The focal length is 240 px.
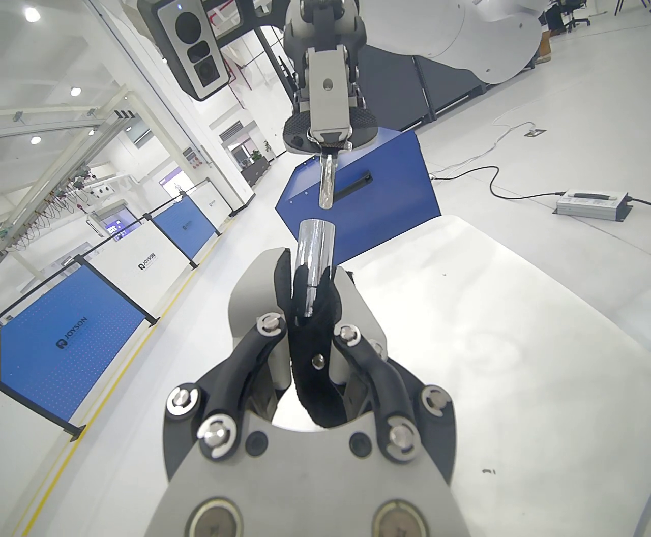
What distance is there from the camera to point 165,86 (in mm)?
4343

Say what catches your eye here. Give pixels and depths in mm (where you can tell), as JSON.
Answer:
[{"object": "black sleeved cable", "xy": [315, 366]}, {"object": "blue box", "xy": [385, 204], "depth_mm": 655}, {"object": "chrome cylinder", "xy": [313, 249], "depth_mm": 124}]

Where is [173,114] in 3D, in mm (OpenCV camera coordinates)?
(-2785, -3184, 4713)

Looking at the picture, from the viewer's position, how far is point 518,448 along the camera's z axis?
227 millimetres

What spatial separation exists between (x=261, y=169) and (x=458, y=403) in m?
8.05

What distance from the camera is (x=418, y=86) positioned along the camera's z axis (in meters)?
3.32

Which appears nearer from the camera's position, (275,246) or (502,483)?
(502,483)

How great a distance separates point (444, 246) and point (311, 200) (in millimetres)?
352

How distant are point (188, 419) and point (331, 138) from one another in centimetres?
13.9

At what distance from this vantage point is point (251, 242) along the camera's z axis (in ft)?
12.01

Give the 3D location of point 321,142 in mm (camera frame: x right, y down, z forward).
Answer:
(5, -73, 135)

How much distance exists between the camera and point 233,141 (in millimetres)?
6754

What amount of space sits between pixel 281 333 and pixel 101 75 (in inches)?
268.48

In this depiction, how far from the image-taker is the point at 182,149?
202.78 inches

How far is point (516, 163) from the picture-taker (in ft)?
5.50

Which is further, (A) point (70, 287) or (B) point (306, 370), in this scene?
(A) point (70, 287)

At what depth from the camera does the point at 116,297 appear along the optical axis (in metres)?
2.87

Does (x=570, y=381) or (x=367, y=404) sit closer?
(x=367, y=404)
